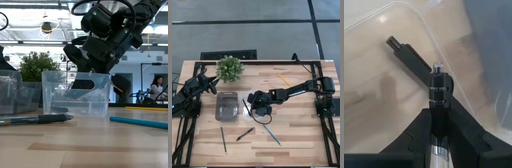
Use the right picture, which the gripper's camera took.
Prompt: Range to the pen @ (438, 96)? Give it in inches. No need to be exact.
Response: I'd estimate 4 inches.

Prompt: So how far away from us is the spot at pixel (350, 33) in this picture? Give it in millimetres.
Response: I'd estimate 117 millimetres.

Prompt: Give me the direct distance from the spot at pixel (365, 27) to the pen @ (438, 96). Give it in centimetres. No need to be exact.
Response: Estimated: 7 centimetres.

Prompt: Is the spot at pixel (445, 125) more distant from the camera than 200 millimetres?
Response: No.

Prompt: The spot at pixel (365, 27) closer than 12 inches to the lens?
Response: Yes.

